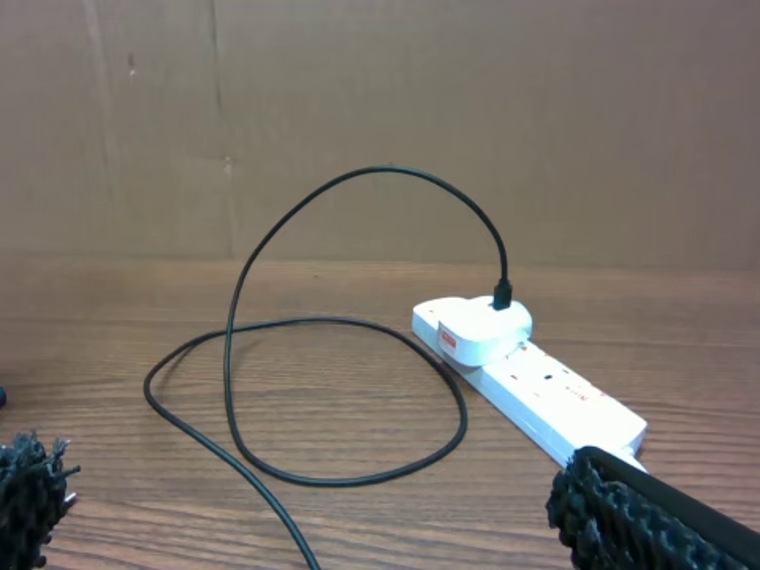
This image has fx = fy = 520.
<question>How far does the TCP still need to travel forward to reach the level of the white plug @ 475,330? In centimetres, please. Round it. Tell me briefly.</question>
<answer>Roughly 26 cm ahead of the tips.</answer>
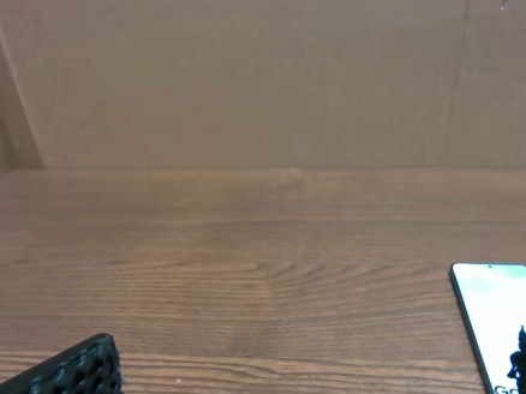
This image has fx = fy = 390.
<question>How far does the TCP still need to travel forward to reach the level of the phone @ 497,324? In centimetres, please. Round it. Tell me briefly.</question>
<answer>Roughly 17 cm ahead of the tips.</answer>
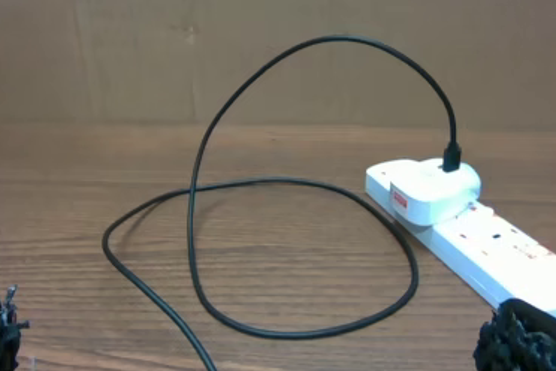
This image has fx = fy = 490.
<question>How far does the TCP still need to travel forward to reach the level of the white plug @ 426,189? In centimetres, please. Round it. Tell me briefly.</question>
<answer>Roughly 26 cm ahead of the tips.</answer>
